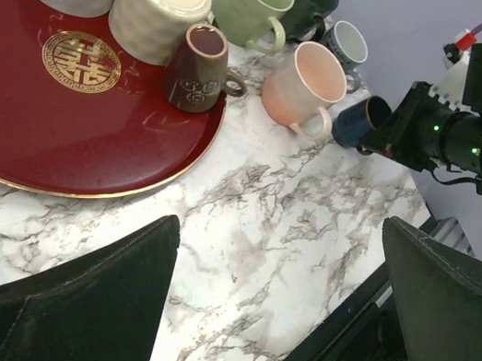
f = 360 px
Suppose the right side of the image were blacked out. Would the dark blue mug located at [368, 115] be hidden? yes
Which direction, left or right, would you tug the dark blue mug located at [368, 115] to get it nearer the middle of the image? left
